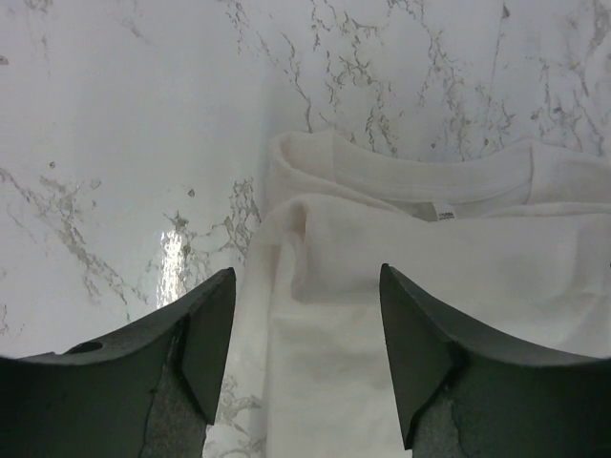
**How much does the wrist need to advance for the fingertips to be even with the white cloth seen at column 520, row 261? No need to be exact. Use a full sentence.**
Depth-wise, along the approach, the white cloth seen at column 520, row 261 lies in front of the fingers by 4 cm.

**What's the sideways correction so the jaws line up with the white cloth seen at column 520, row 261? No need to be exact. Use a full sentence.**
I need to move sideways to line up with the white cloth seen at column 520, row 261, and the move is 13 cm right.

